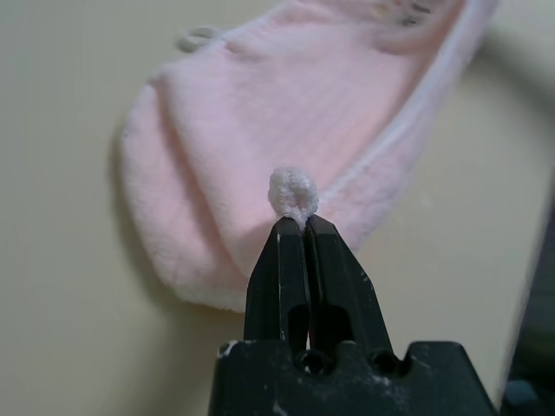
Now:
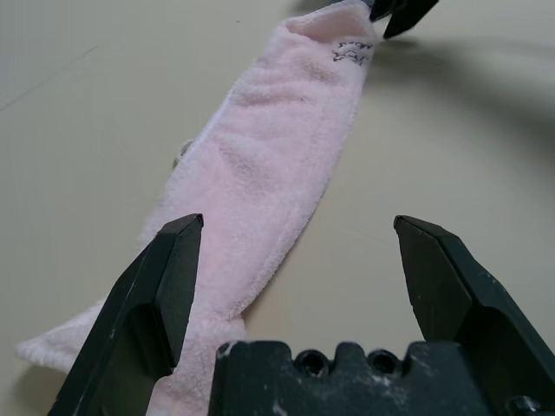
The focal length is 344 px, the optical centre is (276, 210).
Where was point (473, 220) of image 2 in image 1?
[463, 170]
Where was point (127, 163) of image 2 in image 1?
[136, 25]
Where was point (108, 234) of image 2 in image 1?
[103, 82]
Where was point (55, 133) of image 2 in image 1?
out of view
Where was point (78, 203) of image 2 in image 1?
[75, 45]
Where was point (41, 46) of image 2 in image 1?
out of view
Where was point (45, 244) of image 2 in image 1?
[30, 72]
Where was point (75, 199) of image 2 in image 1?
[72, 41]
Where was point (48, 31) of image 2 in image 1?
out of view
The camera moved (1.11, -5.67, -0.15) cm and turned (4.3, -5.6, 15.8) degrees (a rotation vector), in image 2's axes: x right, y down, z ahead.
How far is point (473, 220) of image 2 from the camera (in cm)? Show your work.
Same point in image 1: (463, 170)
Lens distortion: small
Corrected for the turn = (463, 170) rotated by (-4.3, 5.6, -15.8) degrees = (490, 138)
Disparity in y = 138 − 220 = -82 px
Pixels from centre = 138 − 210 = -72 px
Depth = (focal length × move down − pixels from centre × move ahead) ÷ disparity = (344 × (-5.67) − (-72) × (-0.15)) ÷ (-82) = (-1950.48 − 10.8) ÷ (-82) = -1961.28 ÷ (-82) = 23.9 cm
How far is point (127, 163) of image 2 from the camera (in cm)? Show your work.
Same point in image 1: (136, 25)
Lens distortion: small
Corrected for the turn = (136, 25) rotated by (-4.3, 5.6, -15.8) degrees = (139, 100)
Disparity in y = 100 − 163 = -63 px
Pixels from centre = 100 − 210 = -110 px
Depth = (focal length × move down − pixels from centre × move ahead) ÷ disparity = (344 × (-5.67) − (-110) × (-0.15)) ÷ (-63) = (-1950.48 − 16.5) ÷ (-63) = -1966.98 ÷ (-63) = 31.2 cm
